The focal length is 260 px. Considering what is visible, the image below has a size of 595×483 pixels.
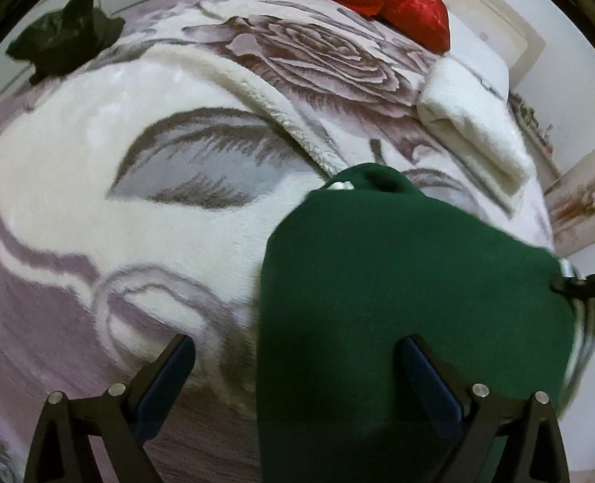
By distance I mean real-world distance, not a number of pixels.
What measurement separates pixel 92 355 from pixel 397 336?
21.2 cm

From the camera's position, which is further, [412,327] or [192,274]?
[192,274]

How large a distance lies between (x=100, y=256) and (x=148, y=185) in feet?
0.244

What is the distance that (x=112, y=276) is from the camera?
16.0cm

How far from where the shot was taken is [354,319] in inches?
4.76

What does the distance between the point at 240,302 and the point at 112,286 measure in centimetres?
10.6

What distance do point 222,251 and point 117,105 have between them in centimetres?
24.0

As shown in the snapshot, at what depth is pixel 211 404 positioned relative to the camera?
0.492 feet

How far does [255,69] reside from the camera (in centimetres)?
28.5

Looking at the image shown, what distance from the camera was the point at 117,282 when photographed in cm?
16.0

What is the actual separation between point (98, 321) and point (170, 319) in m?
0.063

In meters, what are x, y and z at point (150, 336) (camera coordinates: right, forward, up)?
(-0.109, 0.155, -0.068)

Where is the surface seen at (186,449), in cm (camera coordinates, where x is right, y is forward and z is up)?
(-8.4, 12.9, -15.4)

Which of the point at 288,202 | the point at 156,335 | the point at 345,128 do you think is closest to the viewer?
the point at 156,335

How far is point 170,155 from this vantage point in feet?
0.693

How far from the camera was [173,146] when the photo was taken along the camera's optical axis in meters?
0.215

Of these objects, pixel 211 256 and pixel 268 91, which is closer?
pixel 211 256

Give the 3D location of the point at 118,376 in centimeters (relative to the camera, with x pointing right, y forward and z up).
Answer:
(-13.5, 13.4, -9.8)

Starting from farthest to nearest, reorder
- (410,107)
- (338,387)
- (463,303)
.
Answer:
(410,107) > (463,303) > (338,387)

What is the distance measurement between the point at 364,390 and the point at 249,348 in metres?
0.101

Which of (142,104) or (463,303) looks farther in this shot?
(142,104)

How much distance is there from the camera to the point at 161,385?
72 mm

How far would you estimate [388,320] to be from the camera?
11.9 centimetres
